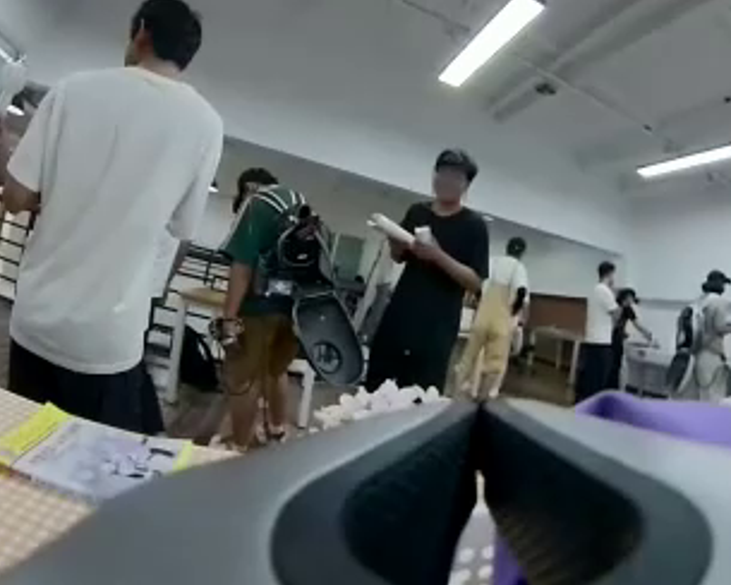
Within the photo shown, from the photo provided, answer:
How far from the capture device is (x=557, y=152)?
3.95 m

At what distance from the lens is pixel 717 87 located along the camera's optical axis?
1905mm

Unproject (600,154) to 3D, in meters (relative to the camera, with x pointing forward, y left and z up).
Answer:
(3.743, -2.982, 1.724)

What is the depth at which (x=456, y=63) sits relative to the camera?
7.154 ft

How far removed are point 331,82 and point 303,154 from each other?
2.716 feet

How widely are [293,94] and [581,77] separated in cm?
281.0

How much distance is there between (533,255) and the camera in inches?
206.96

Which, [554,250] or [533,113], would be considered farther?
[554,250]

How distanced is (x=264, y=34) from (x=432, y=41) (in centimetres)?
174.1

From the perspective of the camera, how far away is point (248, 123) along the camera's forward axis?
3301 millimetres

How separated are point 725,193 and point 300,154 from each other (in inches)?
205.74

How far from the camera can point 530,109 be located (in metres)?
3.39

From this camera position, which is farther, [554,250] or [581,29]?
[554,250]

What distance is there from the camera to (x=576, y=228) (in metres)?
4.12

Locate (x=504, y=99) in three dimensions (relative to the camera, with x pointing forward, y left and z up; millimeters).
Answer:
(3226, -1399, 2022)

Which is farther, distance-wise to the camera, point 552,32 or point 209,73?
point 209,73

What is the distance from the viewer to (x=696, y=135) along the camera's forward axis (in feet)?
8.65
